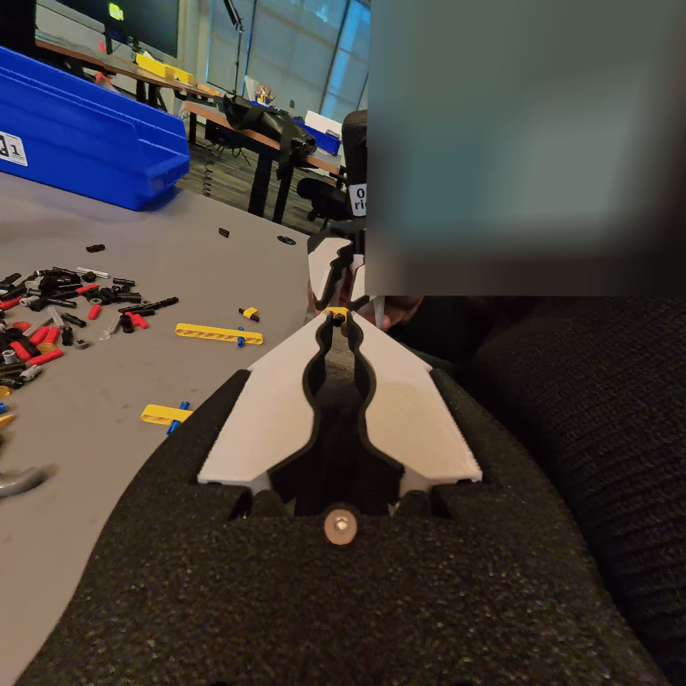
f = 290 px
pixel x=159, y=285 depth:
28.5 cm
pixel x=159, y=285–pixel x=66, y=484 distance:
19.8 cm
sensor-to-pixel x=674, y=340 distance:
14.0 cm
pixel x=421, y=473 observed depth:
6.5 cm
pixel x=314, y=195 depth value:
207.5 cm
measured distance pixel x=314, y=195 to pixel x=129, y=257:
202.1 cm
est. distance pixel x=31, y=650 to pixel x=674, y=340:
29.3 cm
